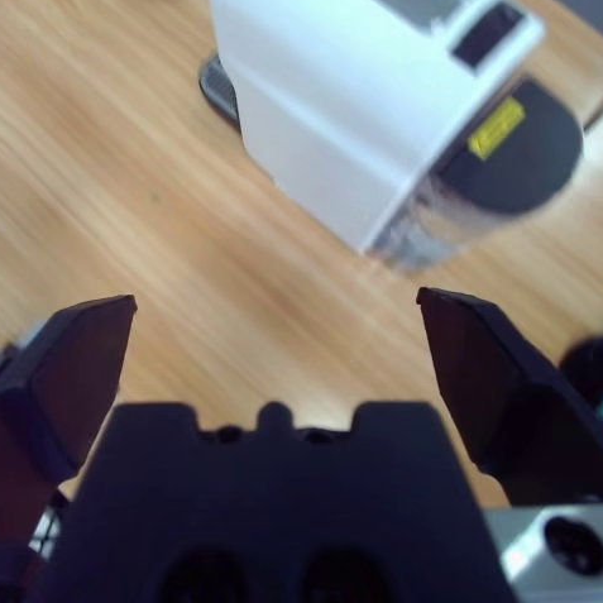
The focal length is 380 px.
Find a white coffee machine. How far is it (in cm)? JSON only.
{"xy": [358, 99], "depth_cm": 23.1}
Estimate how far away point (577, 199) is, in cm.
40.8
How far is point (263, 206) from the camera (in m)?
0.407
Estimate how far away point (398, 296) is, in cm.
39.4
